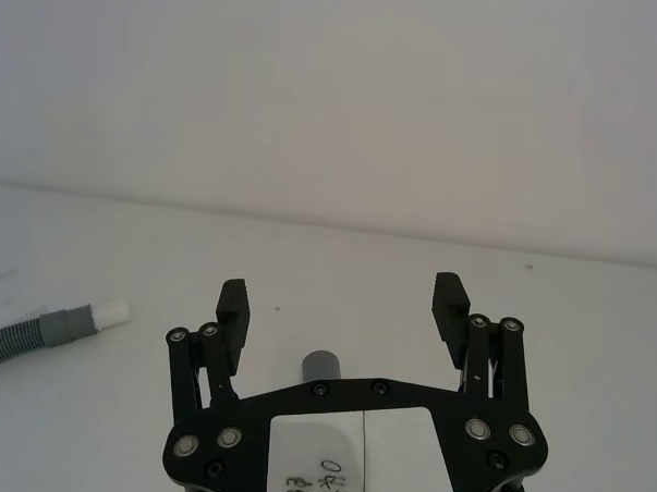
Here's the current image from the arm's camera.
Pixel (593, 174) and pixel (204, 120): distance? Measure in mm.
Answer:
Approx. 404 millimetres
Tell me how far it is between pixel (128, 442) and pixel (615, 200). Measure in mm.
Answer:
Approx. 485 millimetres
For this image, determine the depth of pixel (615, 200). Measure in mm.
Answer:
Approx. 435 millimetres
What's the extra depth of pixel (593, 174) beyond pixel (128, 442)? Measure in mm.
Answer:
Approx. 148 millimetres
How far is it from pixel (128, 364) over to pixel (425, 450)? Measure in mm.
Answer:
Approx. 289 millimetres
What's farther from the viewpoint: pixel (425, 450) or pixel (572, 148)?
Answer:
Pixel (572, 148)
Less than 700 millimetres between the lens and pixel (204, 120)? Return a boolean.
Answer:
True
